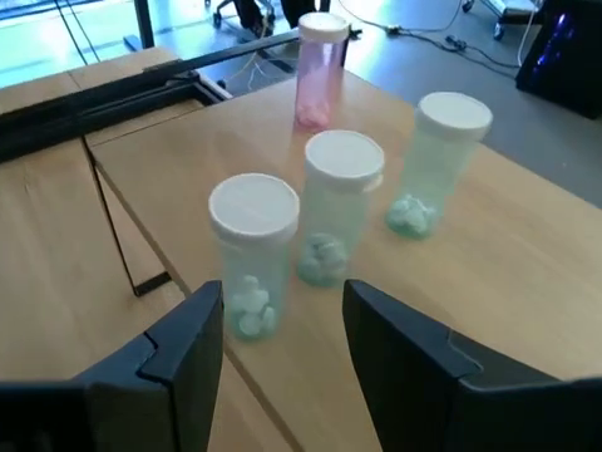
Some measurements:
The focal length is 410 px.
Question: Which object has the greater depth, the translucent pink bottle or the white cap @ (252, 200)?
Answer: translucent pink bottle

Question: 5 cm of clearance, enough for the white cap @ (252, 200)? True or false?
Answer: true

